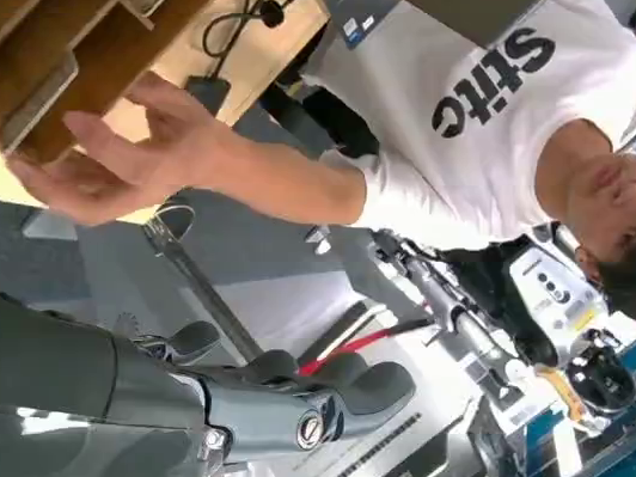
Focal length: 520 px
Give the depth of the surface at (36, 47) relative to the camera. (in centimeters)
Roughly 26.3 centimeters.
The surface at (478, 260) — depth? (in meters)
Roughly 2.043 meters.
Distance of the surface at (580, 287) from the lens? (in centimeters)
Roughly 194.9 centimeters.
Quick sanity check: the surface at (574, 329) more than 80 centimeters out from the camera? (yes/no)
Yes.
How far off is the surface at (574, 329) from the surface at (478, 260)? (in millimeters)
Roughly 400 millimeters.
